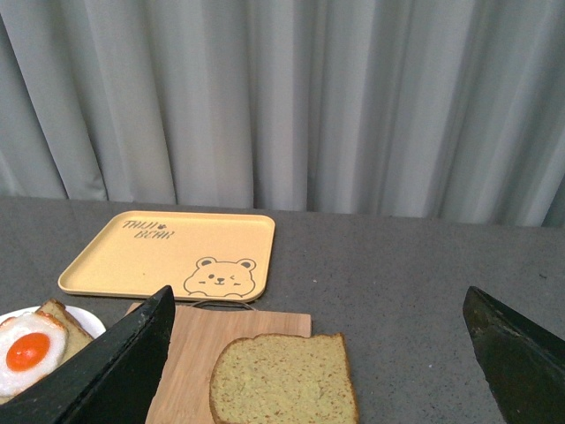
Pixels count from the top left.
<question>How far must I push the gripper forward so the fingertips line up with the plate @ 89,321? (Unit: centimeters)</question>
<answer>22 cm</answer>
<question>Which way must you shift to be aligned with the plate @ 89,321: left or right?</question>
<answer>left</answer>
